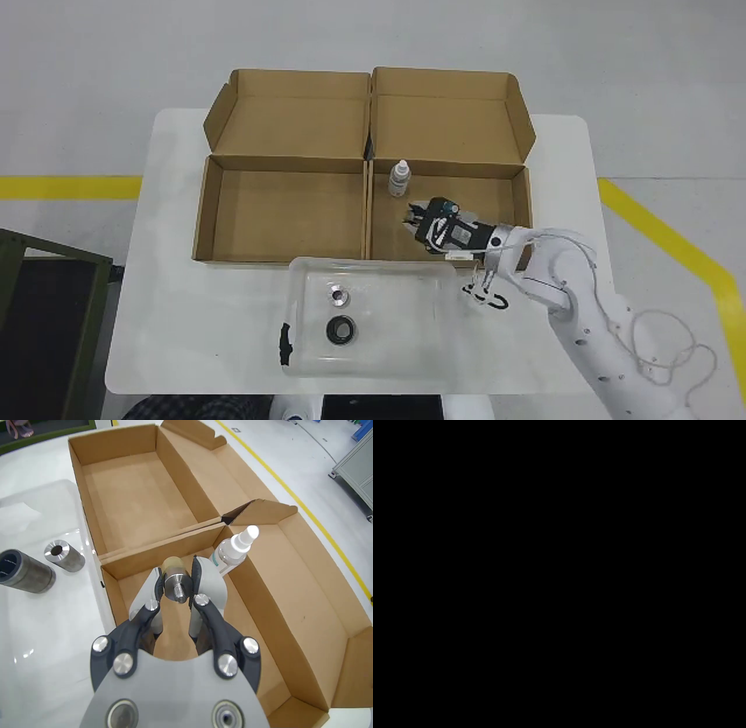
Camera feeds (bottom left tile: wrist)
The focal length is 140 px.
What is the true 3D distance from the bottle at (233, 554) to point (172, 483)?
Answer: About 10.9 inches
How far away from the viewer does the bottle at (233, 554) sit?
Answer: About 6.9 inches
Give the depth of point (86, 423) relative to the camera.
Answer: About 26.6 inches
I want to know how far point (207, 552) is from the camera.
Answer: About 11.5 inches
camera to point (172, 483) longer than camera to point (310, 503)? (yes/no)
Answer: No
